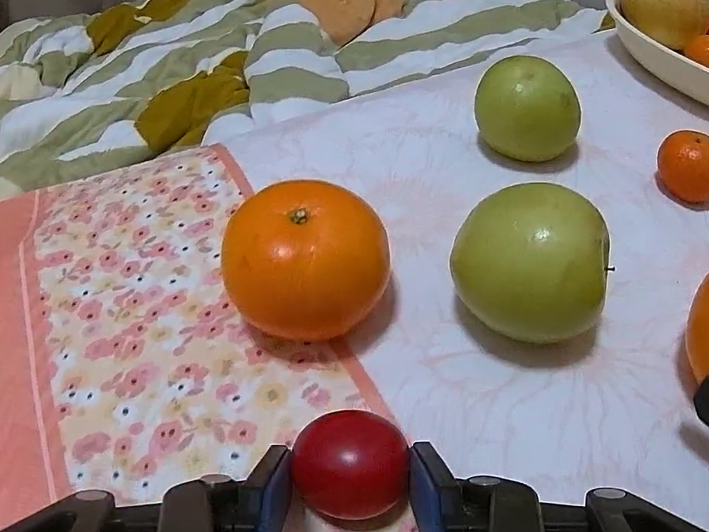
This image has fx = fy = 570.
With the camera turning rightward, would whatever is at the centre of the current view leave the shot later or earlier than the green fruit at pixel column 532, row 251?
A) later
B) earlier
B
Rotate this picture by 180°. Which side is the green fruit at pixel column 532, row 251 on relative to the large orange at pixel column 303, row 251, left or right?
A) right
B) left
B
